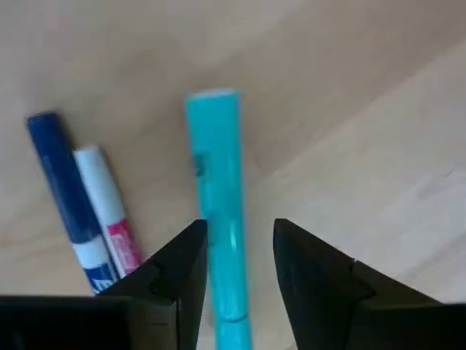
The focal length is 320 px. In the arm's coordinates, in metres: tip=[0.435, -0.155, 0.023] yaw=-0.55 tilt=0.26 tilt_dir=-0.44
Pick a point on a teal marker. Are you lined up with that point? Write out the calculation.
Teal marker: at (216, 210)
Going straight down, the gripper lands at: (220, 218)
Gap right in the image ≈ -0.001 m
Gap up in the image ≈ 0.004 m
Image right, in the arm's axes = (cos(yaw), sin(yaw)) = (cos(-0.55), sin(-0.55)) = (0.853, -0.523)
Image up, in the arm's axes = (-sin(yaw), cos(yaw)) = (0.523, 0.853)
Move = gap right × image right + gap up × image up = -0.001 × (0.853, -0.523) + 0.004 × (0.523, 0.853) = (0.001, 0.004) m
New position = tip + move = (0.435, -0.155) + (0.001, 0.004) = (0.436, -0.151) m
Distance to move = √(0.001² + 0.004²) = 0.004 m
Lined up (within 0.02 m)? 0.004 < 0.02, so yes
